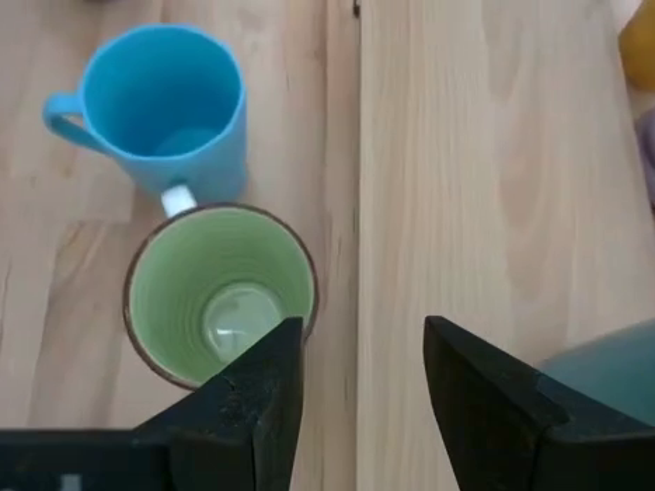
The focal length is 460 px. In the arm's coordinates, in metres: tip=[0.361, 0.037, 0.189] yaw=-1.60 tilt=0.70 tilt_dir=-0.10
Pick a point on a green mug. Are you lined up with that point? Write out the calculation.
Green mug: pixel (220, 293)
Going straight down, the gripper lands at: (325, 387)
Offset right in the picture ≈ -0.069 m
Offset up in the picture ≈ 0.055 m
Picture right, in the arm's axes = (cos(yaw), sin(yaw)) = (cos(-1.60), sin(-1.60)) = (-0.029, -1.000)
Picture up, in the arm's axes = (-sin(yaw), cos(yaw)) = (1.000, -0.029)
Move = offset right × picture right + offset up × picture up = -0.069 × (-0.029, -1.000) + 0.055 × (1.000, -0.029) = (0.057, 0.067) m
Target = tip + move = (0.361, 0.037) + (0.057, 0.067) = (0.418, 0.104) m
Distance to move = √(0.057² + 0.067²) = 0.088 m
Lined up (within 0.02 m)? 0.088 ≥ 0.02, so no
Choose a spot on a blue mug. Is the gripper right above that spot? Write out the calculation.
Blue mug: pixel (166, 108)
Going straight down, the gripper lands at: (325, 387)
Offset right in the picture ≈ -0.112 m
Offset up in the picture ≈ 0.177 m
Picture right, in the arm's axes = (cos(yaw), sin(yaw)) = (cos(-1.60), sin(-1.60)) = (-0.029, -1.000)
Picture up, in the arm's axes = (-sin(yaw), cos(yaw)) = (1.000, -0.029)
Move = offset right × picture right + offset up × picture up = -0.112 × (-0.029, -1.000) + 0.177 × (1.000, -0.029) = (0.180, 0.107) m
Target = tip + move = (0.361, 0.037) + (0.180, 0.107) = (0.541, 0.144) m
Distance to move = √(0.180² + 0.107²) = 0.209 m
Lined up (within 0.02 m)? 0.209 ≥ 0.02, so no
